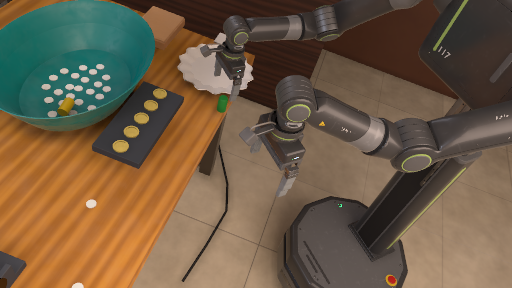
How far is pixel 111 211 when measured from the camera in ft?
3.695

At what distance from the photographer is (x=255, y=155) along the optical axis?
233.7 centimetres

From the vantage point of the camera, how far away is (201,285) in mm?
1809

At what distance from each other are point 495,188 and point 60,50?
2.465 meters

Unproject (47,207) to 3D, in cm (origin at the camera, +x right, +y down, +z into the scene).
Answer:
(-53.3, 16.2, 109.5)

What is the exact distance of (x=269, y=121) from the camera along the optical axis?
794 millimetres

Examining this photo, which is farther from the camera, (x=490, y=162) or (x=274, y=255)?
(x=490, y=162)

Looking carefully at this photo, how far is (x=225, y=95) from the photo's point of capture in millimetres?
1507

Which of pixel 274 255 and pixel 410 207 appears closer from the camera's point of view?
pixel 410 207

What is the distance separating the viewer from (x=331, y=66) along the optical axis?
3.020 meters

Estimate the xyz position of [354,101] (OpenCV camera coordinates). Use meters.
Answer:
(0.650, -0.280, 2.825)

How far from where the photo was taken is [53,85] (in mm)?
1355

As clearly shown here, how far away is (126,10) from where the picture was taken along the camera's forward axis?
1449 millimetres

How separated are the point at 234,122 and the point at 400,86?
132.3 cm

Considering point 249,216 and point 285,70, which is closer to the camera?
point 249,216

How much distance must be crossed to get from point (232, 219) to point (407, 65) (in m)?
1.785

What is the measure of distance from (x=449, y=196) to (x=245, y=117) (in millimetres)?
1259

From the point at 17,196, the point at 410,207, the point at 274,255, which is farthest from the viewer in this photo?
the point at 274,255

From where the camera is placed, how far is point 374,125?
0.813 metres

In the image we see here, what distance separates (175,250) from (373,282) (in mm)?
845

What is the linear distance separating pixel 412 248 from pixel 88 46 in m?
1.762

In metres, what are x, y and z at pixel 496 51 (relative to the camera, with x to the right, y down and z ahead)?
(0.512, -0.197, 0.911)

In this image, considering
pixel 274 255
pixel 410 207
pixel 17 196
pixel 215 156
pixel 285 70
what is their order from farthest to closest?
pixel 285 70 > pixel 215 156 > pixel 274 255 > pixel 410 207 > pixel 17 196
